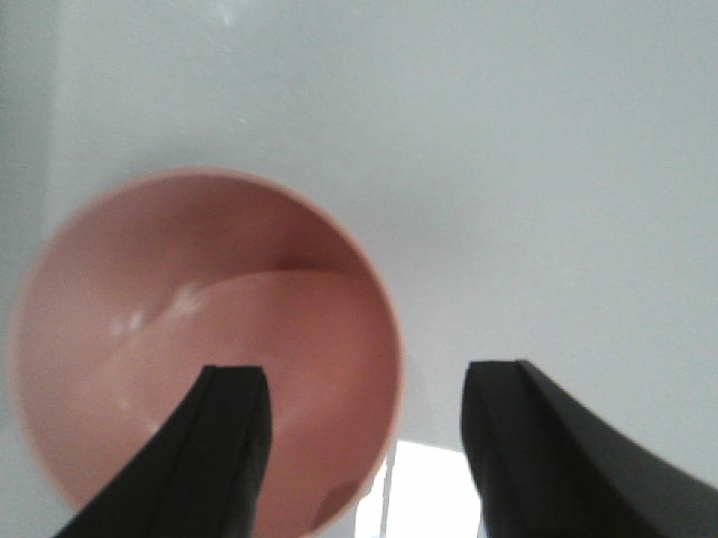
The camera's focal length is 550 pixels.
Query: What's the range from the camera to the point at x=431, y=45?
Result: 245 mm.
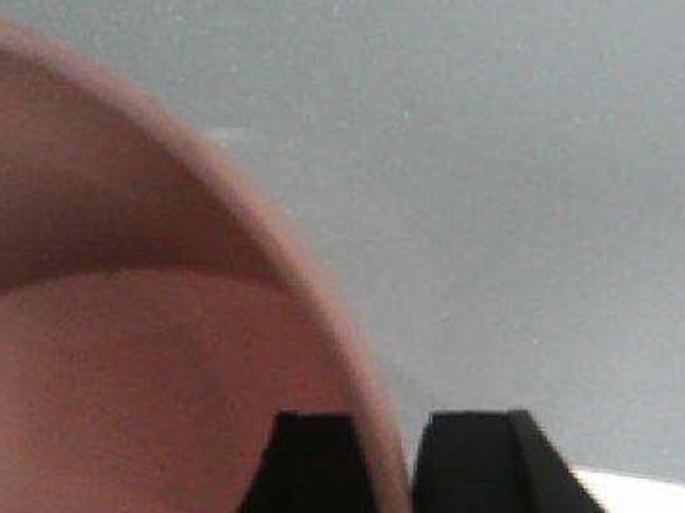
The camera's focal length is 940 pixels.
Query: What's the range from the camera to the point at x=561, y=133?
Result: 193 mm.
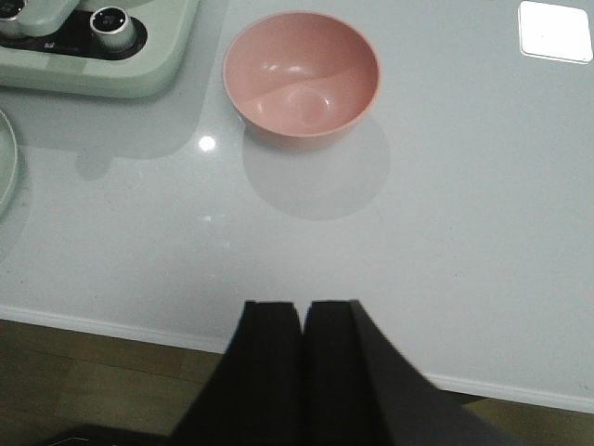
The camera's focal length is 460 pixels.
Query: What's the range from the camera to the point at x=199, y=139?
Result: 427 mm.
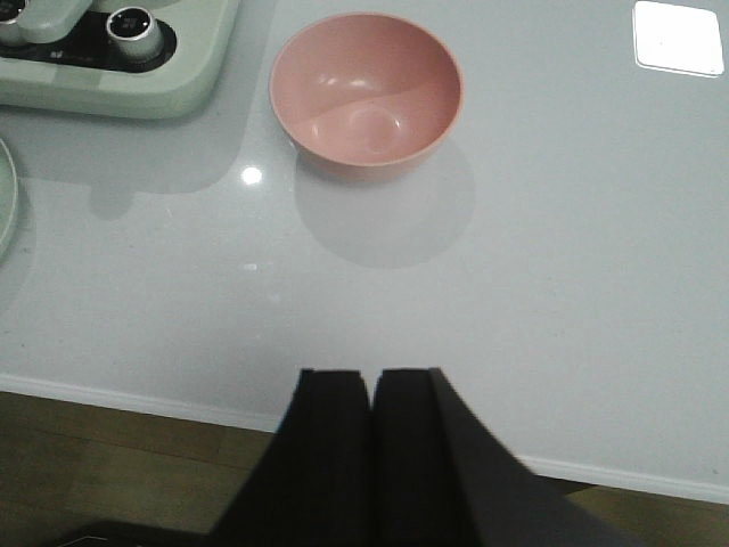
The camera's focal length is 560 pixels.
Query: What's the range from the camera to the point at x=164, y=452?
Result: 1067 mm.
